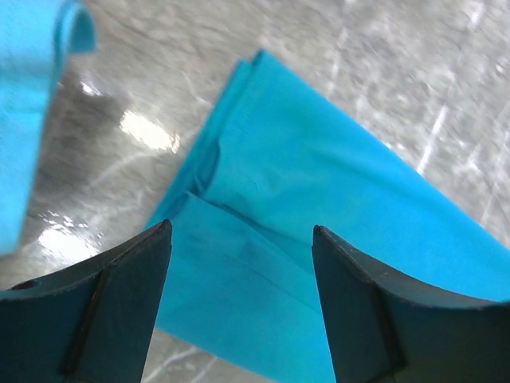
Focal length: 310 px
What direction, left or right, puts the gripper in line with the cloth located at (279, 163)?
right
